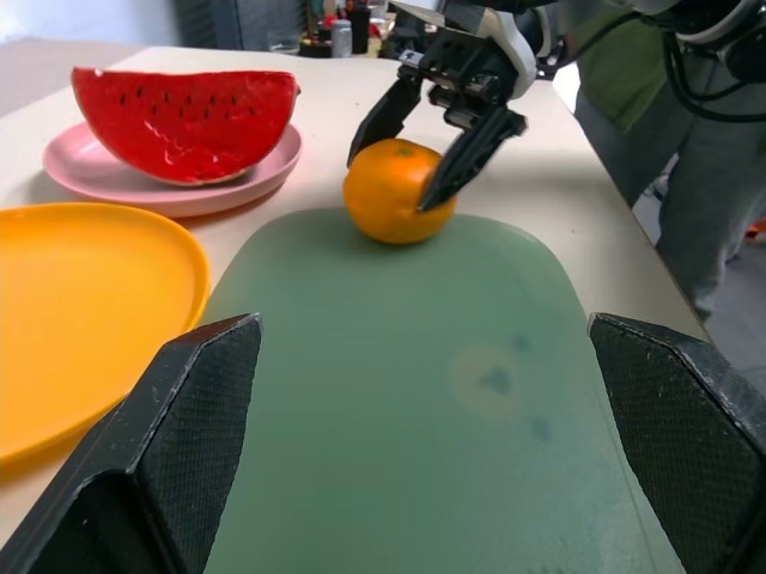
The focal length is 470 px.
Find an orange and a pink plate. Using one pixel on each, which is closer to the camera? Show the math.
Orange: at (389, 176), depth ≈ 27.7 cm
Pink plate: at (76, 158), depth ≈ 36.2 cm
Comparison: 27.7 < 36.2
Closer to the camera: orange
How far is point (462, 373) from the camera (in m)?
0.23
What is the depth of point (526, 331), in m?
0.25
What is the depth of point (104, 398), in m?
0.20
